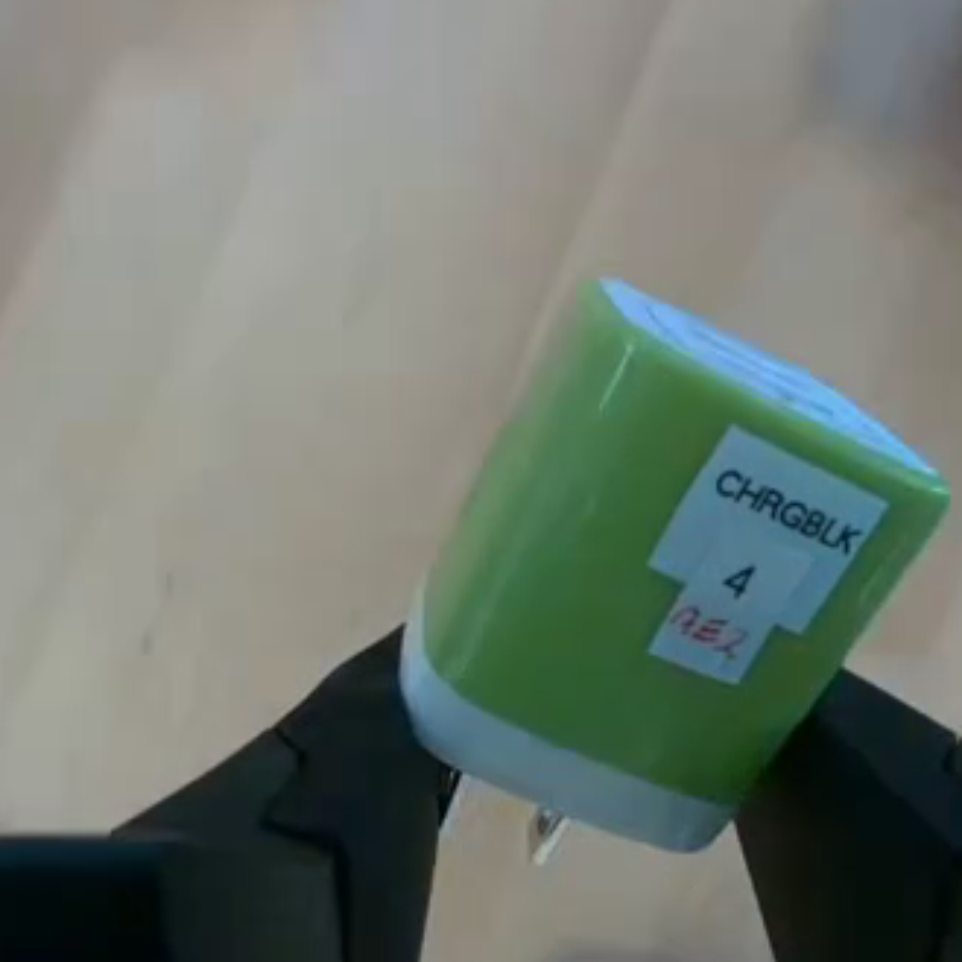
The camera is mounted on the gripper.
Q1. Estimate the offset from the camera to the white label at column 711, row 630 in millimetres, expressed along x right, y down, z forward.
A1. [17, 11, 73]

